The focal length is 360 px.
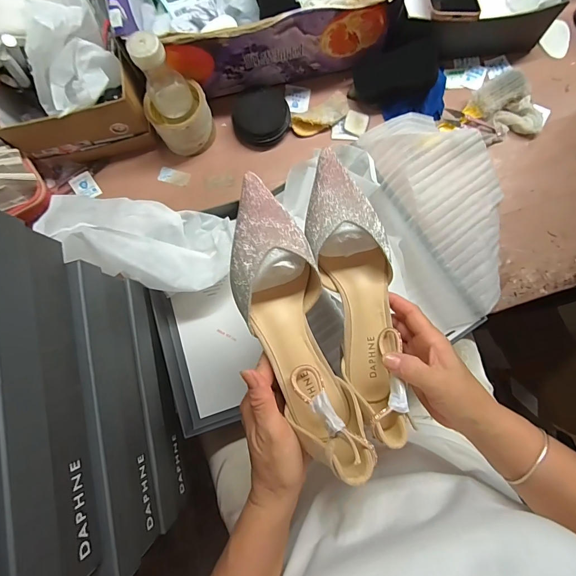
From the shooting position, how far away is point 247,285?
319 mm

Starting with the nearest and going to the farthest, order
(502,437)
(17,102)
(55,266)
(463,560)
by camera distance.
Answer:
1. (463,560)
2. (502,437)
3. (55,266)
4. (17,102)

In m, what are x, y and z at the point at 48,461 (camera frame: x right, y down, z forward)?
(-0.179, 0.129, 0.291)

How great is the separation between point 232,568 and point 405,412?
0.190 metres

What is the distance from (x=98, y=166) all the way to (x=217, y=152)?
0.636 feet

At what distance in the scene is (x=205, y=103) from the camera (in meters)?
0.540

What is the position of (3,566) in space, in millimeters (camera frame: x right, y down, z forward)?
(-177, 173, 247)

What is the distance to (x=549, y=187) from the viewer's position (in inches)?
21.99

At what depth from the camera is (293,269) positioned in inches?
12.83

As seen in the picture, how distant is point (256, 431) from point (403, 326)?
17.9cm

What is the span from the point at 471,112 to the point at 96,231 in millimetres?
597

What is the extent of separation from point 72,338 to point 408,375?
1.047ft

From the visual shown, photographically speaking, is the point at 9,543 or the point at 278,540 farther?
the point at 278,540

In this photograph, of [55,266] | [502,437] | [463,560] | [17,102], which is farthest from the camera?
[17,102]

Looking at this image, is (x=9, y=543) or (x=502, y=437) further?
(x=502, y=437)

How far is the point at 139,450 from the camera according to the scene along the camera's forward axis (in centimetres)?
41.9

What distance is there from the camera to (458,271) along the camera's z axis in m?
0.451

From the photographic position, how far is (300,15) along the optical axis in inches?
18.53

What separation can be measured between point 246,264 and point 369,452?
0.180 metres

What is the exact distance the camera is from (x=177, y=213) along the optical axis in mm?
529

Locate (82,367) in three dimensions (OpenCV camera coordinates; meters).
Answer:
(-0.196, 0.074, 0.365)

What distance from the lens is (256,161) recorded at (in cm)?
59.4

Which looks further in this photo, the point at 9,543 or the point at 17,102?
the point at 17,102
